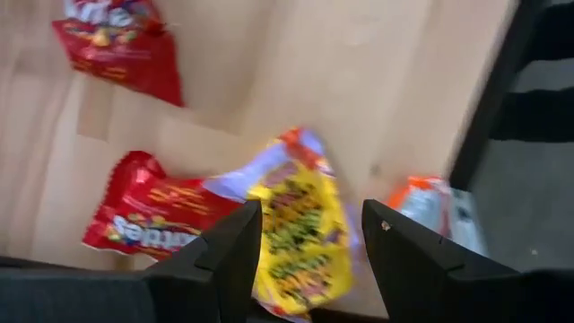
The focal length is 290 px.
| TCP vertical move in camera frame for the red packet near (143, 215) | down |
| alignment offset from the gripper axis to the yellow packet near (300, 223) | 0.4 centimetres left; 2.8 centimetres down |
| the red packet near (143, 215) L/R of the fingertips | left |
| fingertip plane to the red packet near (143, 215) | 4.1 centimetres |
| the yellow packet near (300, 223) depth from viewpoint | 15.6 centimetres |
